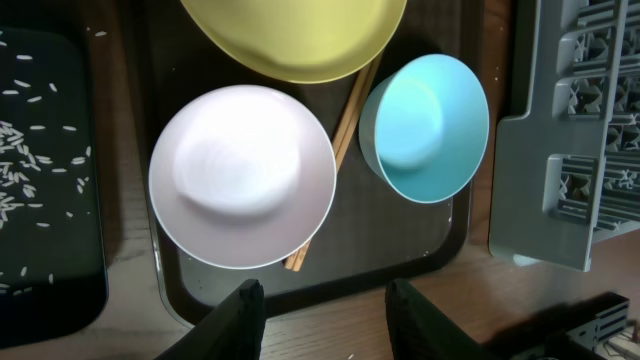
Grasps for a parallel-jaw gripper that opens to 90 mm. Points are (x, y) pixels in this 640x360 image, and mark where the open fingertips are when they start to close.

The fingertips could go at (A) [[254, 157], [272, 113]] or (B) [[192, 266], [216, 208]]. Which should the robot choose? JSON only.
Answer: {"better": "B", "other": "too_narrow"}

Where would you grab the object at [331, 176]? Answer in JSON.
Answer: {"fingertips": [[237, 187], [290, 84]]}

